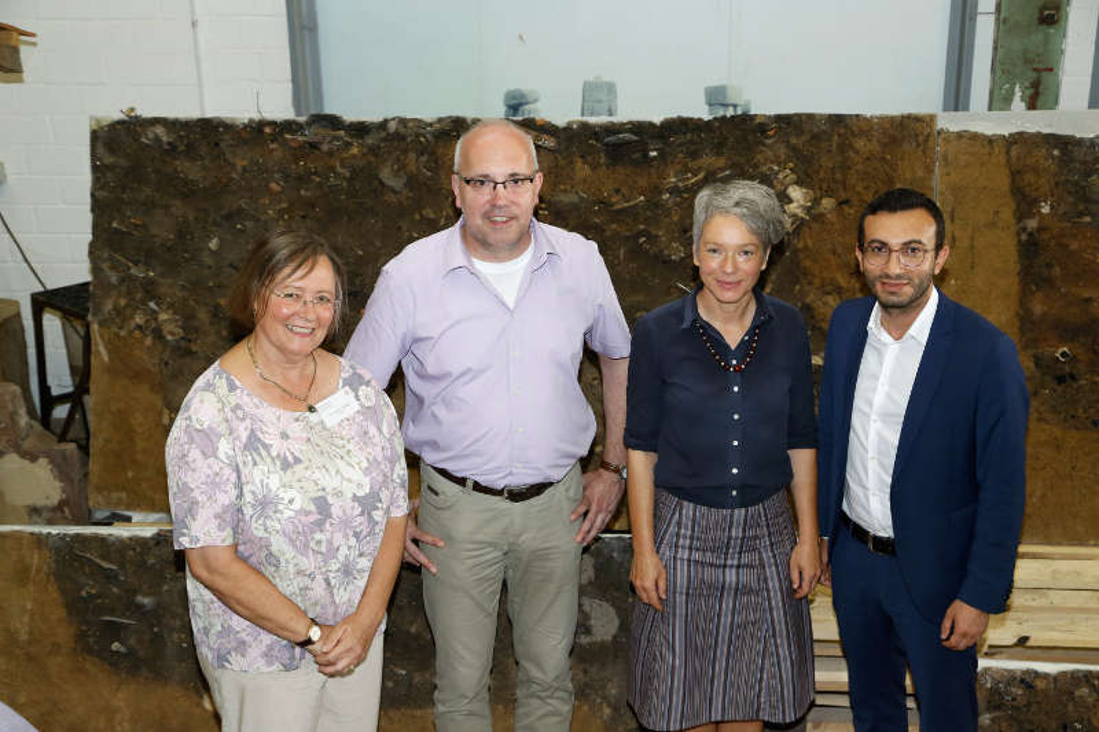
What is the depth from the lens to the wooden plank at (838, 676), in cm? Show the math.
Opposite edges: (814, 674), (909, 675)
Actual span parallel to the image plane ~ 26.1 cm
Apparent span = sqrt((909 - 814)**2 + (675 - 674)**2) = 95 px
Focal length ~ 880 px
Depth = focal length * actual span / apparent span = 880 * 26.1 / 95 = 241.8 cm
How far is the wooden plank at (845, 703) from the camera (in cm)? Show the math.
Opposite edges: (814, 700), (915, 700)
Actual span parallel to the image plane ~ 28.2 cm
Apparent span = 915 - 814 = 101 px
Depth = focal length * actual span / apparent span = 880 * 28.2 / 101 = 245.7 cm
